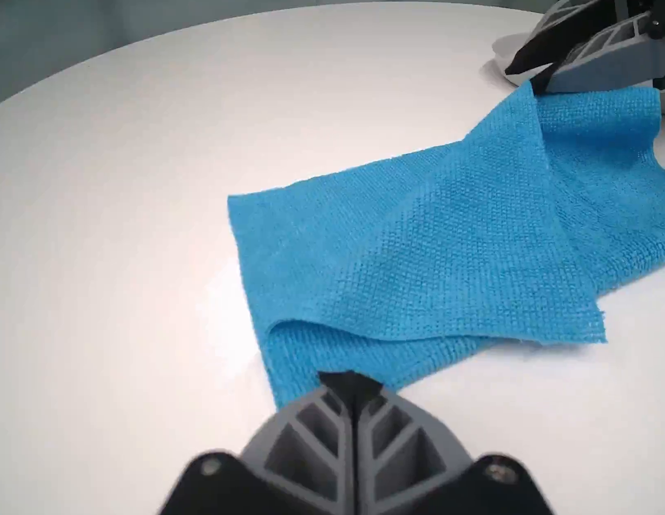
Operator: the depth at the spot at [234, 338], in cm? Use a full sentence.
Robot: The image puts the spot at [234, 338] at a depth of 14 cm.
Operator: Find the distance between the spot at [26, 105] and the camera. Answer in cm. Use a full sentence.
Robot: The depth at the spot at [26, 105] is 45 cm.
Operator: Estimate the distance that separates the spot at [26, 105] and the spot at [276, 253]. Answer in cm. Use a full sentence.
Robot: The actual distance between the spot at [26, 105] and the spot at [276, 253] is close to 49 cm.
Operator: Work out whether the spot at [276, 253] or the spot at [373, 472] is the more distant one. Use a full sentence.
Robot: Between the spot at [373, 472] and the spot at [276, 253], the one that lies farther from the camera is the spot at [276, 253].
